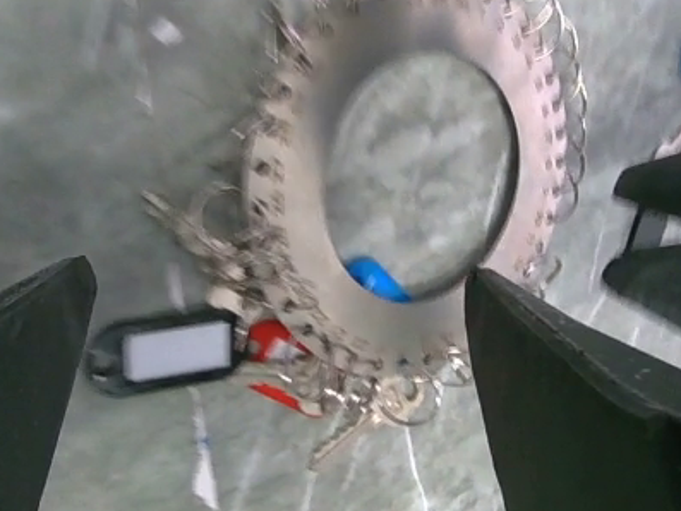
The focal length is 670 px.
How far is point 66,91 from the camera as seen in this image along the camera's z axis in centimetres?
16.1

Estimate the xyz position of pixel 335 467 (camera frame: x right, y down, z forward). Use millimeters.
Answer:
(-2, 76, 251)

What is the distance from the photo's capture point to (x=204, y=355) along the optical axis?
202 mm

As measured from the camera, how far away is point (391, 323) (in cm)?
24.7

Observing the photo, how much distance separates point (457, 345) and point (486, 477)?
0.239 ft

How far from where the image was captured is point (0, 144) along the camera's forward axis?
15.6 cm

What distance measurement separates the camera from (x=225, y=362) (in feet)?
0.679

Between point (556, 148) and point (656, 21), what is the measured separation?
0.078 meters

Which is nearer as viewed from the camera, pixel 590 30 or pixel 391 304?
pixel 391 304

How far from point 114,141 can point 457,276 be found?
14.2 cm

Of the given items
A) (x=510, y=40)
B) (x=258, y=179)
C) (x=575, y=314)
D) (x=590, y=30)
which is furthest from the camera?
(x=575, y=314)

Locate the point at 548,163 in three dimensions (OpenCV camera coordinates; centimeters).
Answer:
(8.3, -3.7, 27.3)

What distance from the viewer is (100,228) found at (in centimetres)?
17.6

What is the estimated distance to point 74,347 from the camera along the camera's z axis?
0.137 metres

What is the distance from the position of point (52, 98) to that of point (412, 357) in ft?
0.521

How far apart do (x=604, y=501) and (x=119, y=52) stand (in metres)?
0.145

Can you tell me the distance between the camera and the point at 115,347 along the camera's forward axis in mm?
187

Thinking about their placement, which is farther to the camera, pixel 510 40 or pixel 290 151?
pixel 510 40

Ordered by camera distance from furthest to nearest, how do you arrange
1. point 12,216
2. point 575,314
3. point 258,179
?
point 575,314 → point 258,179 → point 12,216

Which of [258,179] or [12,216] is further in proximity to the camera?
[258,179]

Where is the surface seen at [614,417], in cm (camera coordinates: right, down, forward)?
(3.2, 1.9, 8.2)

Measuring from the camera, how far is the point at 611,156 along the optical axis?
296mm

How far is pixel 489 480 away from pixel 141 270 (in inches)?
7.72
